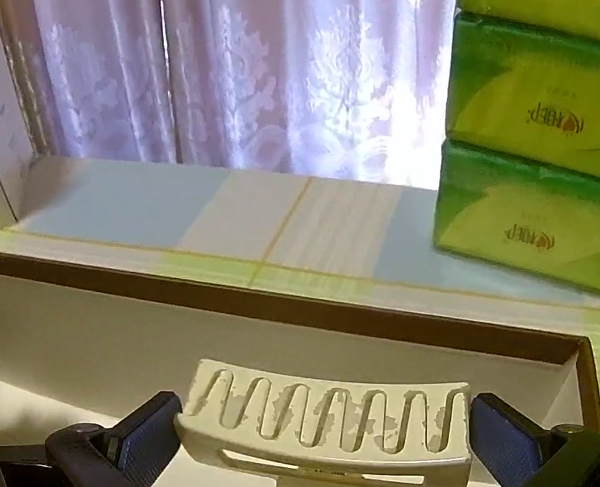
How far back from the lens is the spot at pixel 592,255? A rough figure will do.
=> 299 millimeters
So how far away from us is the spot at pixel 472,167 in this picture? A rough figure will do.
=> 311 millimeters
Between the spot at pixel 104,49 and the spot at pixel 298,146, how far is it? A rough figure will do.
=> 587 millimeters
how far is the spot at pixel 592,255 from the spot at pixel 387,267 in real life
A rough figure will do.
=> 138 millimeters
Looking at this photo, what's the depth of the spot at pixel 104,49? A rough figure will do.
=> 1256 millimeters
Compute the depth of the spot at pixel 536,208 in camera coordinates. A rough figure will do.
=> 304 millimeters
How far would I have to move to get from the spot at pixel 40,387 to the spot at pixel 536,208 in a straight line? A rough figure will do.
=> 316 millimeters
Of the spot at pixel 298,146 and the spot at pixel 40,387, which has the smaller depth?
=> The spot at pixel 40,387
